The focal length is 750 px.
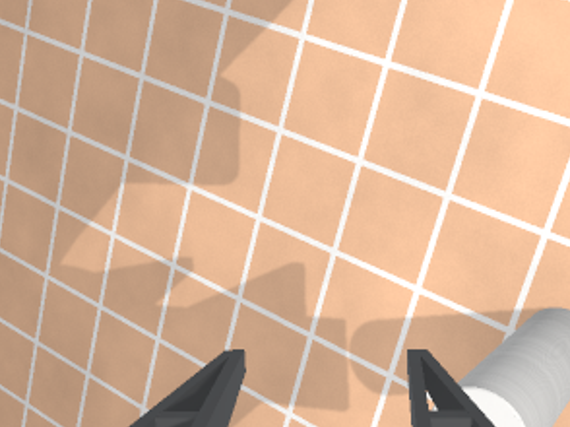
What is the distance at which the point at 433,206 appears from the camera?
0.266 metres

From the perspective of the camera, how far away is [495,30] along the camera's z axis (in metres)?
0.246

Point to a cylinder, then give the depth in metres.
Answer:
(530, 381), 0.184 metres

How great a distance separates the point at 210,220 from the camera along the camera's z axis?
0.323m

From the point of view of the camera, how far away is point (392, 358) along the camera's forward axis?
28.2 centimetres

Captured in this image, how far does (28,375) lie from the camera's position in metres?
0.402

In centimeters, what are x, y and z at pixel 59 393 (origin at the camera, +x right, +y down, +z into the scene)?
(-11.4, 9.1, 39.1)

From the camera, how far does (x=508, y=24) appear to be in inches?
9.58

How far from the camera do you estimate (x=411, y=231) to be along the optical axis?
0.891ft

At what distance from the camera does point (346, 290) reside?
0.290m

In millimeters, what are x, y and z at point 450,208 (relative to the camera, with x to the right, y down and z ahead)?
(59, -2, 262)
